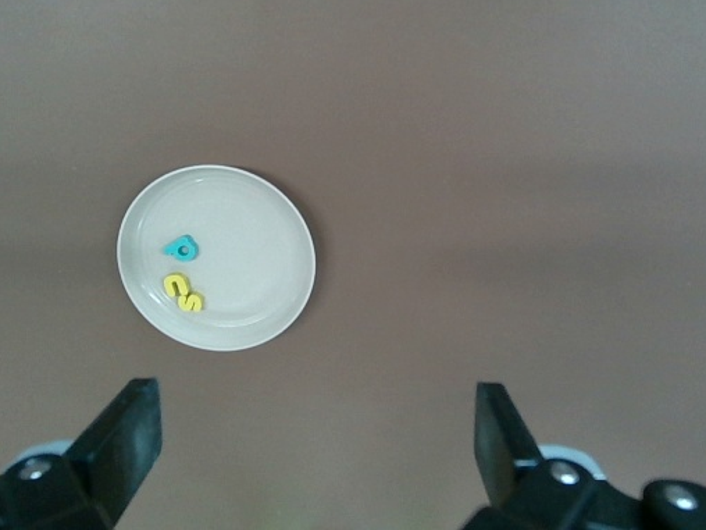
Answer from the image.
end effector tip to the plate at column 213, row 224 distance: 16.1 inches
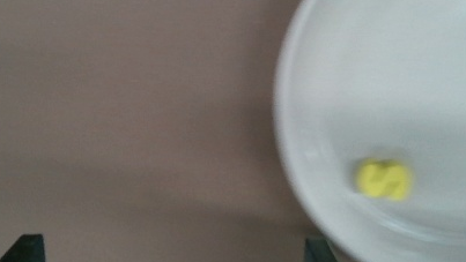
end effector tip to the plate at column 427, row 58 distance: 6.0 inches
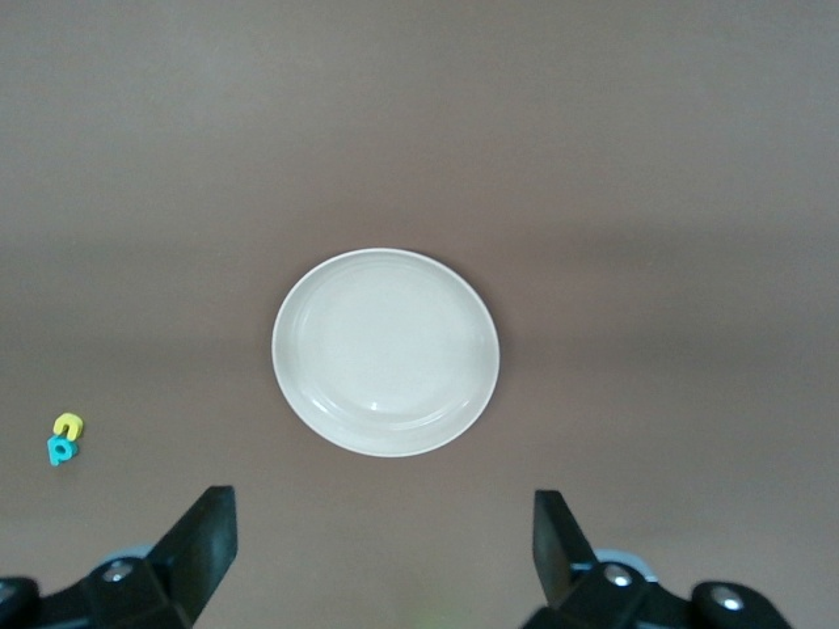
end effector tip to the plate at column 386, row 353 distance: 11.8 inches
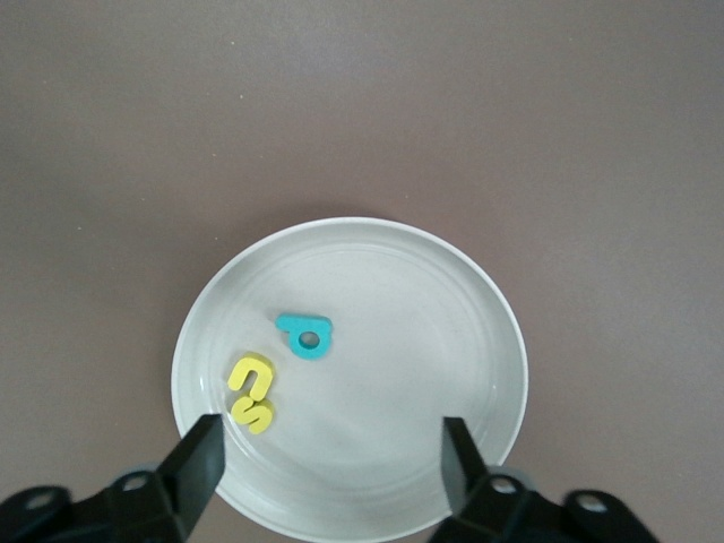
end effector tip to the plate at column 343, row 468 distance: 5.1 inches
